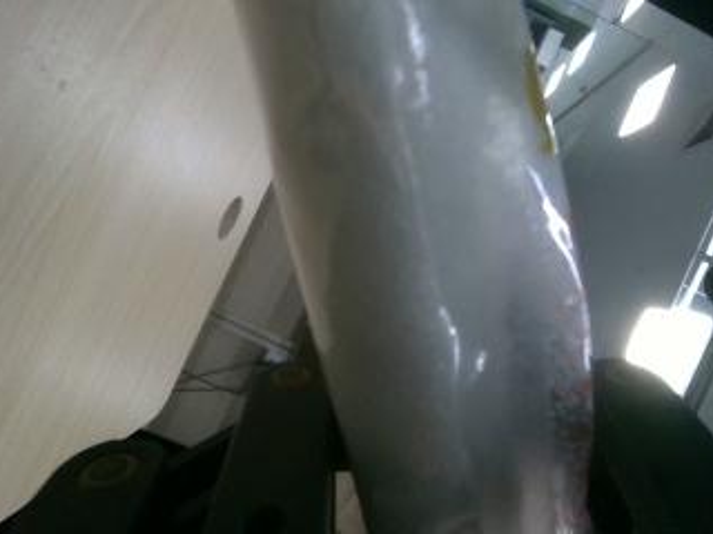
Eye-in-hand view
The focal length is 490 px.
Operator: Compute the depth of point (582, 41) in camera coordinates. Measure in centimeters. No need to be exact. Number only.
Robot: 353
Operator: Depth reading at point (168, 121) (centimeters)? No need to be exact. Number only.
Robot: 31
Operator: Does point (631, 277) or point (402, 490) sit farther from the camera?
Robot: point (631, 277)
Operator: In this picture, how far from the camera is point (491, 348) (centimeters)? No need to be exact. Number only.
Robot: 6
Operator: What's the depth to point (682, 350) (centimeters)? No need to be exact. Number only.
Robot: 262
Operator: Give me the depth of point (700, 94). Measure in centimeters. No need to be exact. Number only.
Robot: 295
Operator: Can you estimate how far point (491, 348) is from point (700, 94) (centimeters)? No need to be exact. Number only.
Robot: 378
